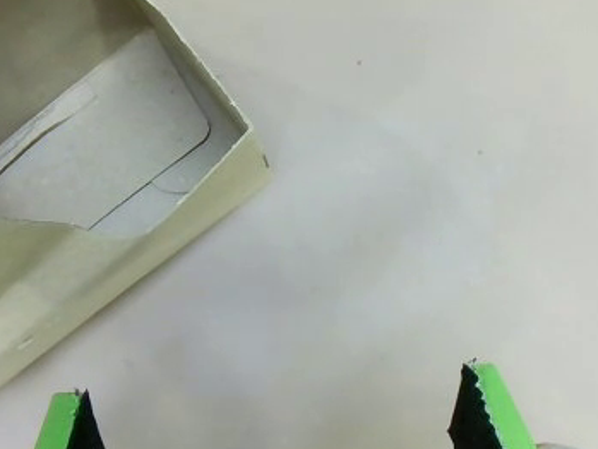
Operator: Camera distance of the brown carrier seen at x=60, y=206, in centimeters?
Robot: around 24cm
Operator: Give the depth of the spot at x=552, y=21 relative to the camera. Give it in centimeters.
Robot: around 24cm
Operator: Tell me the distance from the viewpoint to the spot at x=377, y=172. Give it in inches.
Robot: around 9in
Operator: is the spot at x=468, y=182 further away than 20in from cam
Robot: no
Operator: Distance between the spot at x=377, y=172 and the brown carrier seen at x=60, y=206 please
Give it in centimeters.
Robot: around 13cm
